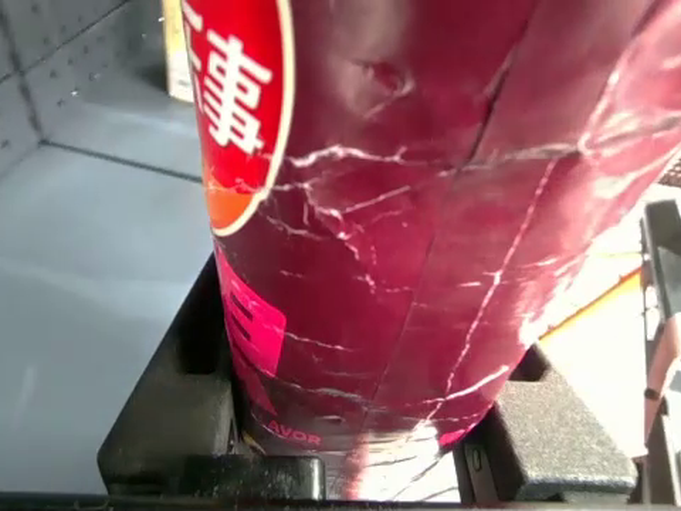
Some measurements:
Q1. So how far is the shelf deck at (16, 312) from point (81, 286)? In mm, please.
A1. Around 33 mm

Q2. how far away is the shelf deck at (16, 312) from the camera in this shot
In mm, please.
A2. Around 220 mm

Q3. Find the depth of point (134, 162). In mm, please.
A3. Around 314 mm

